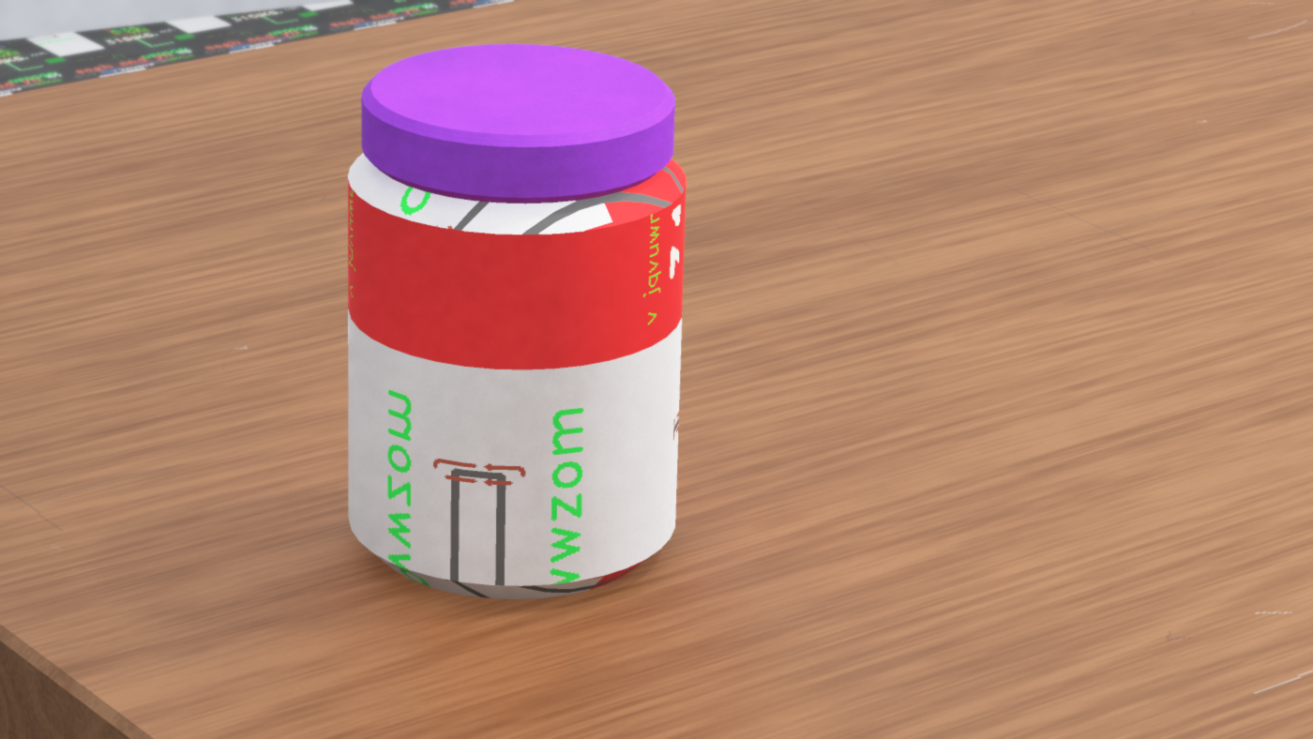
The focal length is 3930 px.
[request] Please tell me the depth of the jar at (514,319) as seen from the camera. (in centimeters) Round it. Digits only.
[reply] 82
[request] If I'm looking through this camera, how far away is pixel (660,243)? (in centimeters) Round it. Digits only.
[reply] 83
[request] What's the distance from my viewpoint to pixel (672,514)? (in centimeters) Round it. Digits only.
[reply] 87
[request] which of pixel (438,541) and pixel (688,193) does the camera see from farther away
[reply] pixel (688,193)
[request] Along the viewing direction, how far away is pixel (503,573)? (in centimeters) Round it. Digits only.
[reply] 84
[request] What's the depth of pixel (384,245) in this frame? (in centimeters) Round it. Digits only.
[reply] 82
